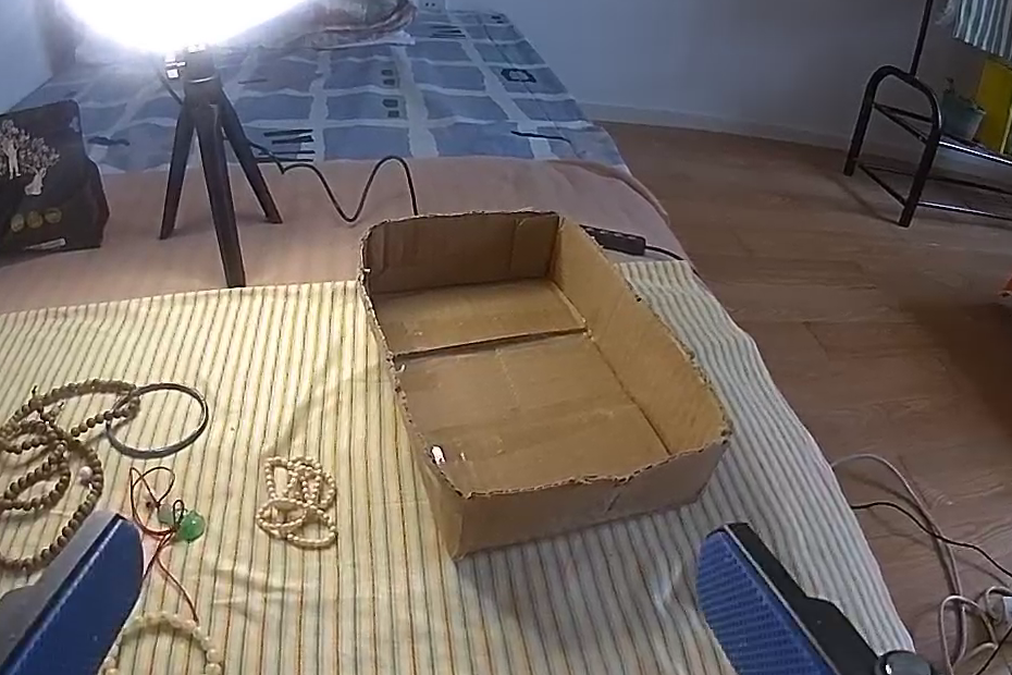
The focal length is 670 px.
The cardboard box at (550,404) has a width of 180 mm.
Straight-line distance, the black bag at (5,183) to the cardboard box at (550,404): 518 mm.
